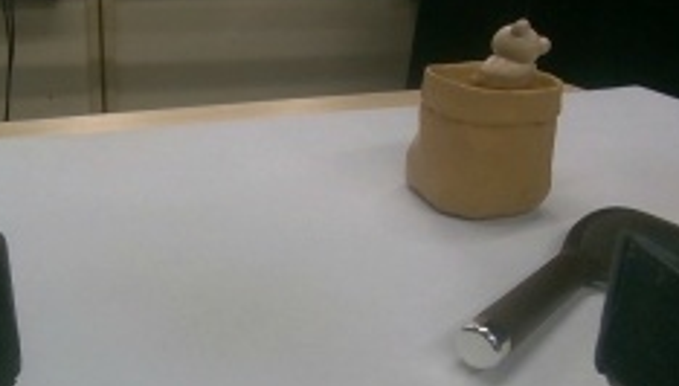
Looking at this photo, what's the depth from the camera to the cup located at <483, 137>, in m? Depth: 0.359 metres.
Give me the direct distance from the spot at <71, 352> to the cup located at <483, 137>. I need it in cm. About 24.0 centimetres apart.
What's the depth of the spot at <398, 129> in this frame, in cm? I'd say 51.3 centimetres.
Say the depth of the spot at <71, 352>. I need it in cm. I'd estimate 23.3 centimetres.
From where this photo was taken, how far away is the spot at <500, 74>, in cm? Depth: 39.5 centimetres.
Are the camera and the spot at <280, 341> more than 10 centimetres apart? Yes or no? Yes
